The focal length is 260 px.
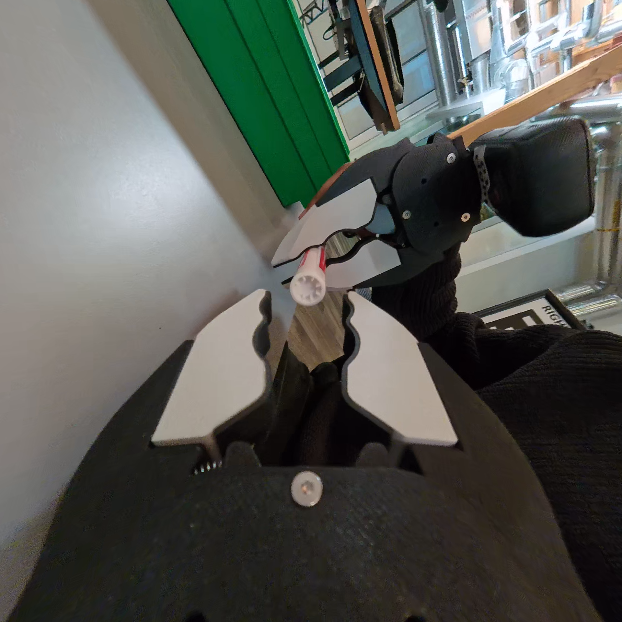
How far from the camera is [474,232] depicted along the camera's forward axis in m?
3.626

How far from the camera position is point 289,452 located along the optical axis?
0.255 metres

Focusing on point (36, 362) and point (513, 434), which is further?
point (513, 434)

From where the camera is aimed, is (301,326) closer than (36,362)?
No

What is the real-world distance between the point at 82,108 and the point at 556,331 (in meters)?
0.456

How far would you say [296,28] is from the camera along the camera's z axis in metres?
0.243

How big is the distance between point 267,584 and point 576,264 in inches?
151.04

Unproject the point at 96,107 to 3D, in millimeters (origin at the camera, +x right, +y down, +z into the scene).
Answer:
(-112, -107, 137)

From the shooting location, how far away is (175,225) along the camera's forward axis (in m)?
0.159

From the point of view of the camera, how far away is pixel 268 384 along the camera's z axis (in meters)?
0.076

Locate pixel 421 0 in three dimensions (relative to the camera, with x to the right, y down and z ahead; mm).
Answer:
(1862, -5211, 4380)

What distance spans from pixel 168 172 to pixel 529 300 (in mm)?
1002

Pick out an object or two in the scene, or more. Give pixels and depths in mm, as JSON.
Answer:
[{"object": "pale wall", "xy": [84, 201], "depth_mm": 114}, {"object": "green panel", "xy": [269, 84], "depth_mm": 274}]

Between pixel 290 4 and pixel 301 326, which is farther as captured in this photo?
pixel 301 326

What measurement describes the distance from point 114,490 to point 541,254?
364.2cm

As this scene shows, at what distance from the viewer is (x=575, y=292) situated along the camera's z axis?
253.8 cm

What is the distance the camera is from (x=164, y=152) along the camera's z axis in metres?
0.173

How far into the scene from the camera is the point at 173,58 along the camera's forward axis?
22.7 cm
